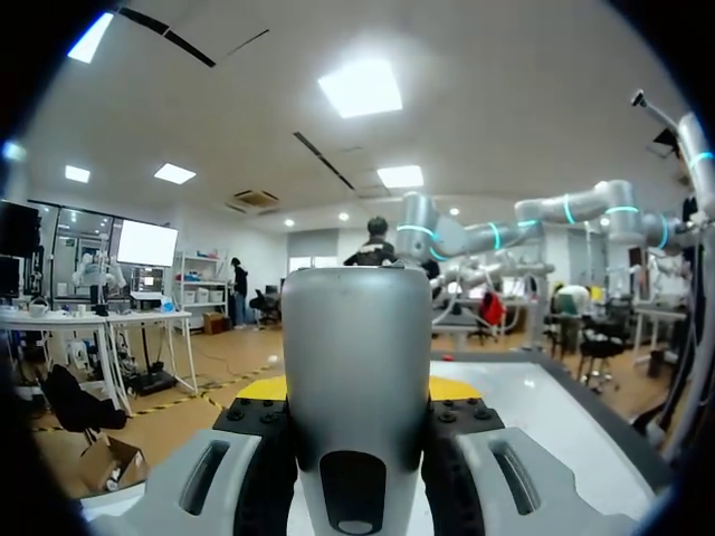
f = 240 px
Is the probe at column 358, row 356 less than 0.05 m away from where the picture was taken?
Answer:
No.
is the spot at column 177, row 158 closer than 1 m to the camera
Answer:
No.
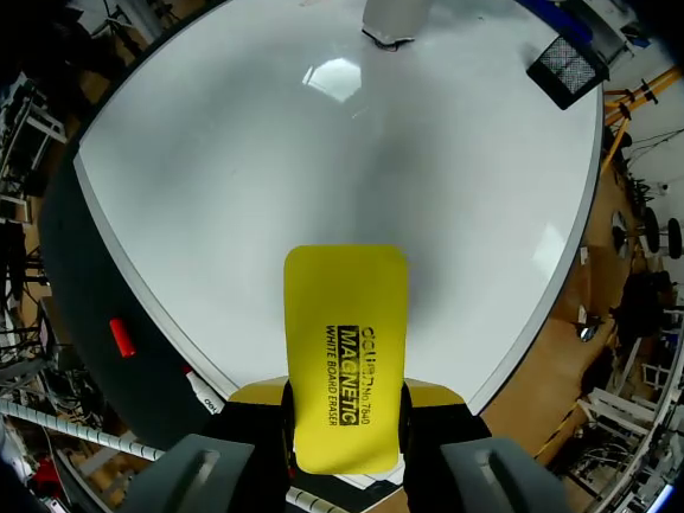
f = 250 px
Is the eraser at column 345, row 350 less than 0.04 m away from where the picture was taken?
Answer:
No.
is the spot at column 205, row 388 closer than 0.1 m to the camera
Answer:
No.
